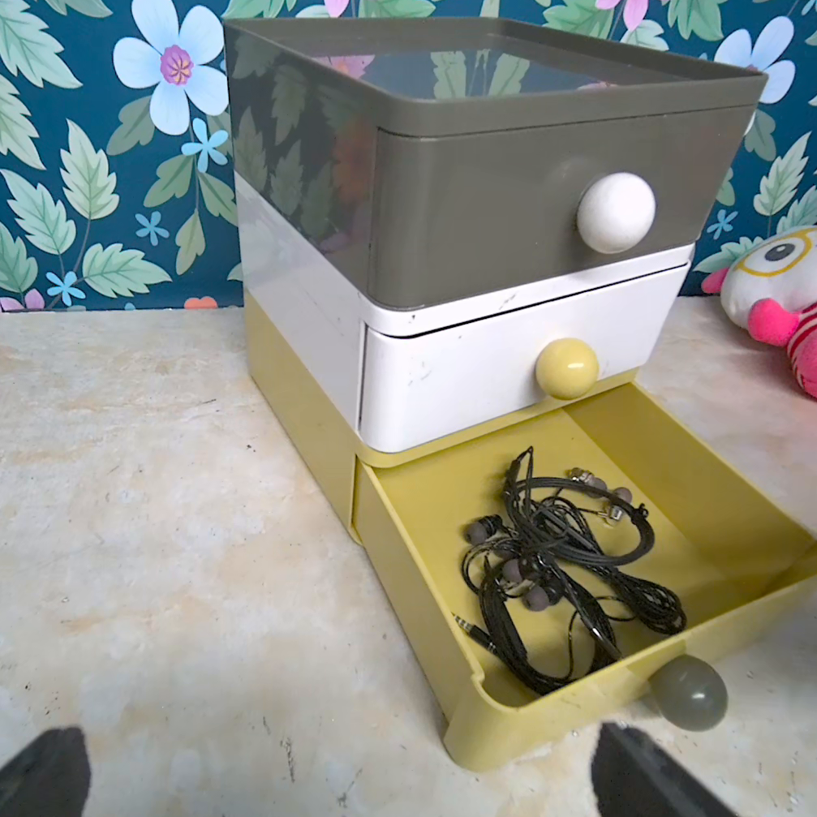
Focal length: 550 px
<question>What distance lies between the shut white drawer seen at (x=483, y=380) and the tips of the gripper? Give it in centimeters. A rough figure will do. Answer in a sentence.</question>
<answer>The straight-line distance between the gripper tips and the shut white drawer seen at (x=483, y=380) is 20 cm.</answer>
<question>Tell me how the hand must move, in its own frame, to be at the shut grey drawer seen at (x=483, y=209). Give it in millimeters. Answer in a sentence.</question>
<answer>Go 52 mm to the right, 69 mm up and 167 mm forward.</answer>
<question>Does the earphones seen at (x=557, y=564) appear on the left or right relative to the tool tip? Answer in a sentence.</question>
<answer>To reach the earphones seen at (x=557, y=564), the hand has to go right.</answer>
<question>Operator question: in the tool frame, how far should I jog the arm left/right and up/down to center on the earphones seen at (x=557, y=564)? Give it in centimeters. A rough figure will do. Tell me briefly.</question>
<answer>Go 11 cm to the right and 10 cm down.</answer>
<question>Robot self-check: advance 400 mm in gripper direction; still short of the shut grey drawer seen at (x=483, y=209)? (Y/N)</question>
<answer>N</answer>
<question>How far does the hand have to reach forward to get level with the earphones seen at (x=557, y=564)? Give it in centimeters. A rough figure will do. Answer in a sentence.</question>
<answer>In the pointing direction, the distance still to close between the jaws and the earphones seen at (x=557, y=564) is 17 cm.</answer>
